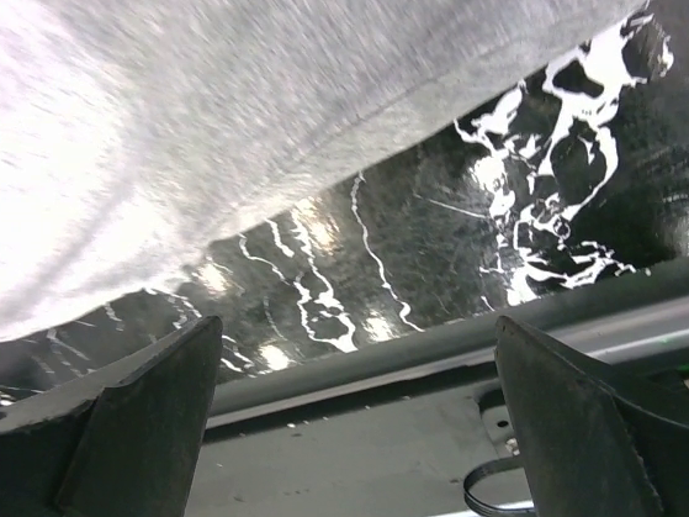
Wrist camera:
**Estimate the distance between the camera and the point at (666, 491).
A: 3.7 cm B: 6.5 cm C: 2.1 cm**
B

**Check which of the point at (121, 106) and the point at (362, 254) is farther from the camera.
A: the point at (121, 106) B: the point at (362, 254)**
B

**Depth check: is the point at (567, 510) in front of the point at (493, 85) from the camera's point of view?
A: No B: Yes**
B

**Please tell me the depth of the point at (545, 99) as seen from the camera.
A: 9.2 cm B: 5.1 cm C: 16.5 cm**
C

